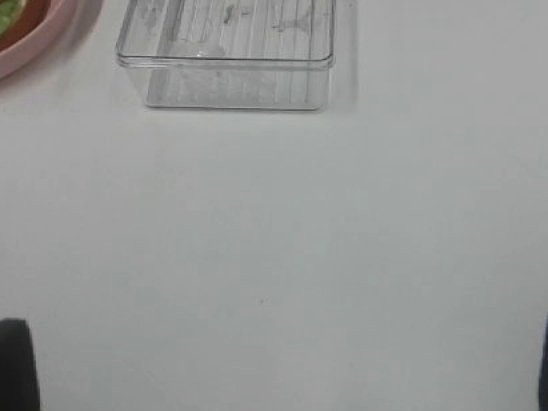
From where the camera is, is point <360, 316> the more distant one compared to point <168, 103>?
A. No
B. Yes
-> A
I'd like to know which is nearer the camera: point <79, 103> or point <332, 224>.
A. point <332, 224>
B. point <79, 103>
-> A
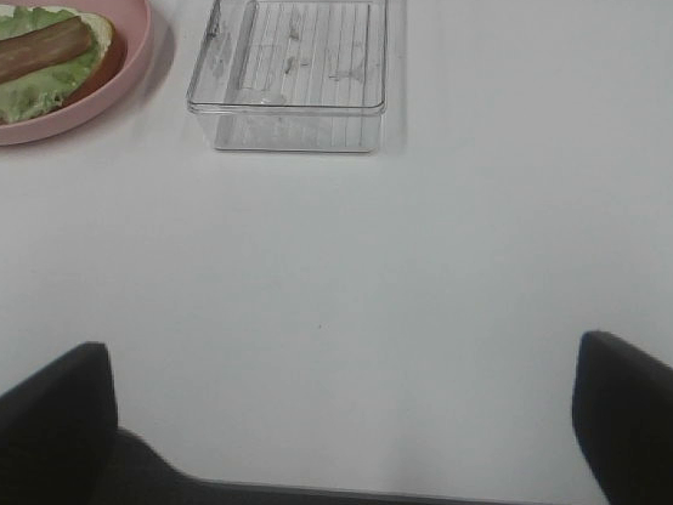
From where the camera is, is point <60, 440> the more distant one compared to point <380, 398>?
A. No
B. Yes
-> A
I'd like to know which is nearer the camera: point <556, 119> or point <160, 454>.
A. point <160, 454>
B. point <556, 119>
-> A
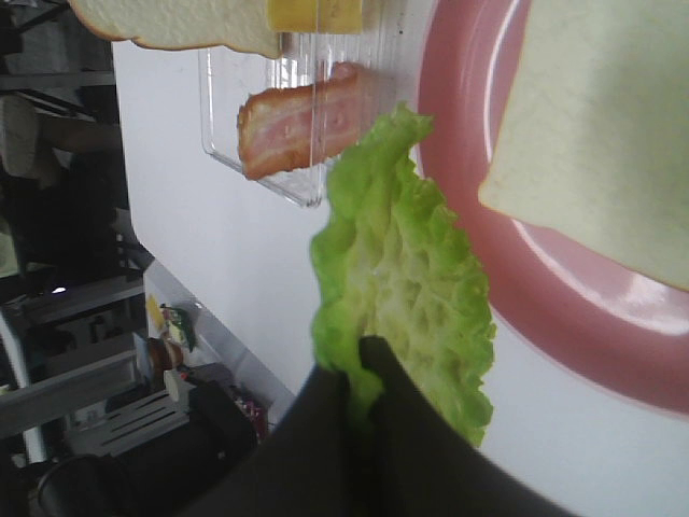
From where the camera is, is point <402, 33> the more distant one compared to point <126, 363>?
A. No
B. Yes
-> A
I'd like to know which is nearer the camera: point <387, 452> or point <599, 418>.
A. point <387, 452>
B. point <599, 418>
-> A
